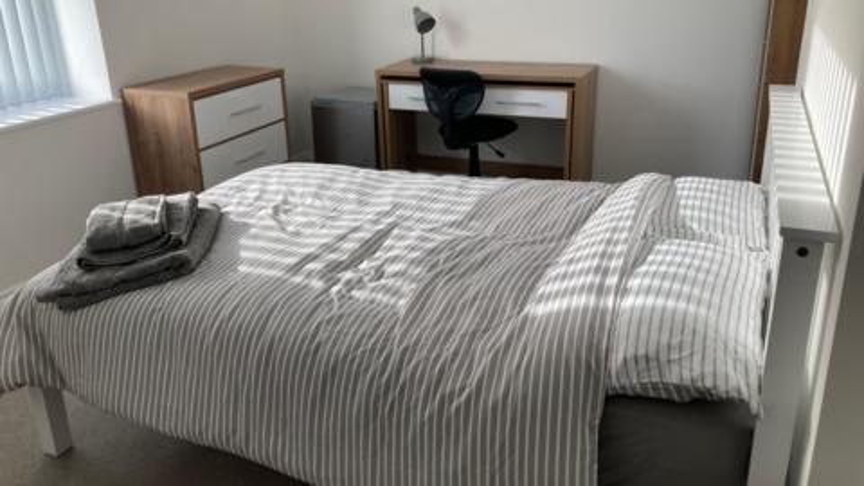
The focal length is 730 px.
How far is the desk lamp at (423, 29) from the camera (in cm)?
415.2
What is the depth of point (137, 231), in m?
2.014
